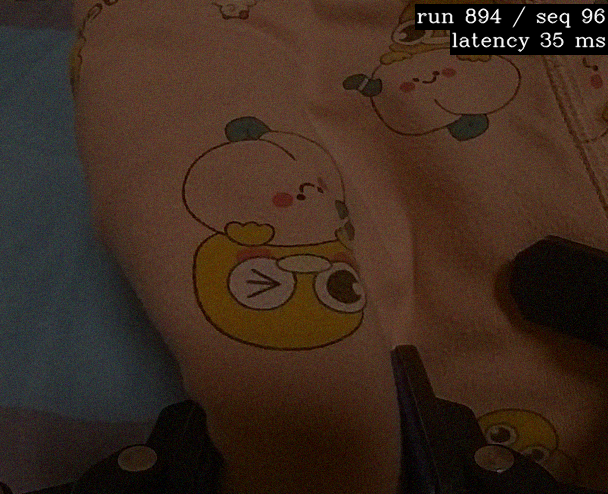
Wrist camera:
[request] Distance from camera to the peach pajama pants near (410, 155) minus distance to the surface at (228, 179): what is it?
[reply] 2.2cm.
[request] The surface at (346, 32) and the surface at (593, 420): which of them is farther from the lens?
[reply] The surface at (346, 32).
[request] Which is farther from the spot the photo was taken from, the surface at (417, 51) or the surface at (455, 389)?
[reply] The surface at (417, 51).
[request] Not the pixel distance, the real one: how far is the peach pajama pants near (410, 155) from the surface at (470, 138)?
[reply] 1.5cm.
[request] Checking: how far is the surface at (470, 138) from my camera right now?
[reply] 11.6cm.
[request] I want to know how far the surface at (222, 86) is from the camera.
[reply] 11.0cm.
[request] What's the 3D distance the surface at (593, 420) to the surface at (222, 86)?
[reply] 11.1cm.
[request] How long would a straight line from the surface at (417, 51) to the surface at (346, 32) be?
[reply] 2.1cm.
